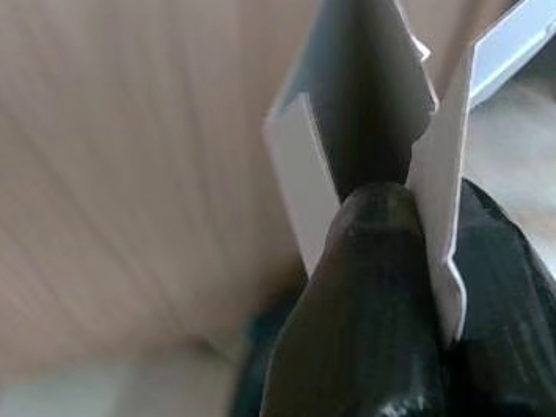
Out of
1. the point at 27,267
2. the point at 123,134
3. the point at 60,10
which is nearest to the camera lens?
the point at 60,10

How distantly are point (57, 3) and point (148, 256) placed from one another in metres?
0.226

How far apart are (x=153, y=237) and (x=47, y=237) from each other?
0.059 meters

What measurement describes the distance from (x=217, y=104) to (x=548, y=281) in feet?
0.812

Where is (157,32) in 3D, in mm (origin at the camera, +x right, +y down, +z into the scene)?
(-46, -69, 251)

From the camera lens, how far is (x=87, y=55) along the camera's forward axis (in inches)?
10.03

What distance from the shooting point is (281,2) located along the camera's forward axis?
0.249 m

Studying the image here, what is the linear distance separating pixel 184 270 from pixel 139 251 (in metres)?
0.051

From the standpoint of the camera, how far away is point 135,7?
0.778ft

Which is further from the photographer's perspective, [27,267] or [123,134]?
[27,267]

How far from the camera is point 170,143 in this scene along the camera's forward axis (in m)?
0.319

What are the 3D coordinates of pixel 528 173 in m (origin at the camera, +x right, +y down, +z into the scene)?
(0.351, -0.049, 0.857)

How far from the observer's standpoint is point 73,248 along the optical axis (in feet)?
1.295

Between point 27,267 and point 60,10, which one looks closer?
point 60,10

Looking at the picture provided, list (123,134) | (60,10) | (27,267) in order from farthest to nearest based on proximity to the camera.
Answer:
1. (27,267)
2. (123,134)
3. (60,10)

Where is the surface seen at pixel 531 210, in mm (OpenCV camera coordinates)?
(345, 4, 834)

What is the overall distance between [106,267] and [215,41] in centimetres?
21.6

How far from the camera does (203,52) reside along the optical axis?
26.7 centimetres

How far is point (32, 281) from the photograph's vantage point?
1.393ft

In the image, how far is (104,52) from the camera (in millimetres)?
256

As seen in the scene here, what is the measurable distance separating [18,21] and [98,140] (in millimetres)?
80

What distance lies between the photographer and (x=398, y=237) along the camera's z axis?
0.069 m
